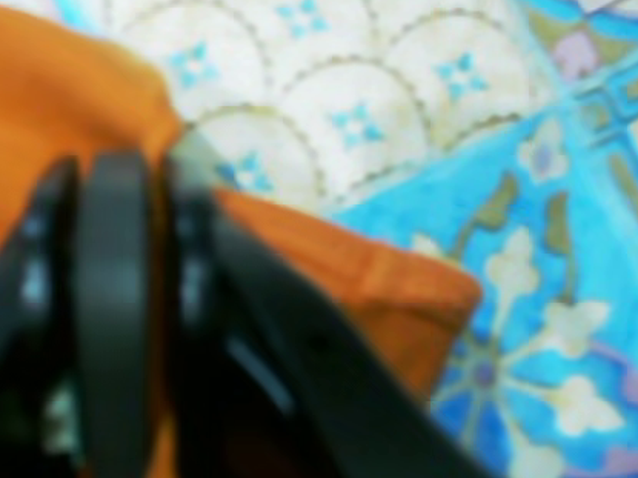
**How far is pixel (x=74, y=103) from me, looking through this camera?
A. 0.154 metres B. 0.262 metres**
A

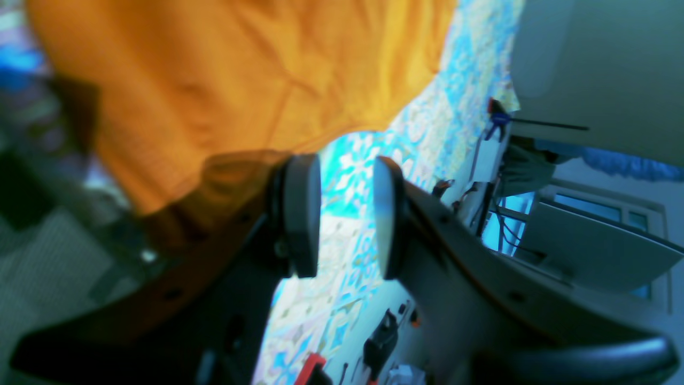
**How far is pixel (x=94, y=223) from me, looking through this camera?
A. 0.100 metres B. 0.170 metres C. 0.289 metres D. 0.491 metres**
A

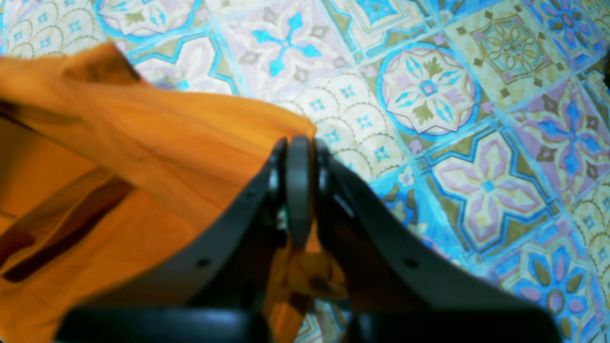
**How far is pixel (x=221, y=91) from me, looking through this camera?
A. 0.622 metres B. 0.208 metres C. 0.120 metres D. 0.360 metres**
B

